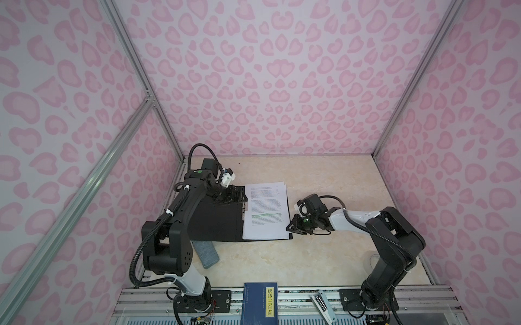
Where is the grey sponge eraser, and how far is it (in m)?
(209, 257), 0.826 m
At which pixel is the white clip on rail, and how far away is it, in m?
(319, 297), 0.737 m
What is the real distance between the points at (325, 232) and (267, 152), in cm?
57.5
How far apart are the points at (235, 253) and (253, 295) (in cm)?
18.1
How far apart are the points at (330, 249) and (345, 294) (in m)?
0.173
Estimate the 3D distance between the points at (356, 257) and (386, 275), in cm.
30.2
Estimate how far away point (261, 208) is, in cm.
99.7
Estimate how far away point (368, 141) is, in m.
1.205
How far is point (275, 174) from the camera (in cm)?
113.3
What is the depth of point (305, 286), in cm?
79.5
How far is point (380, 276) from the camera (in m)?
0.754
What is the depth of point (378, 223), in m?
0.502
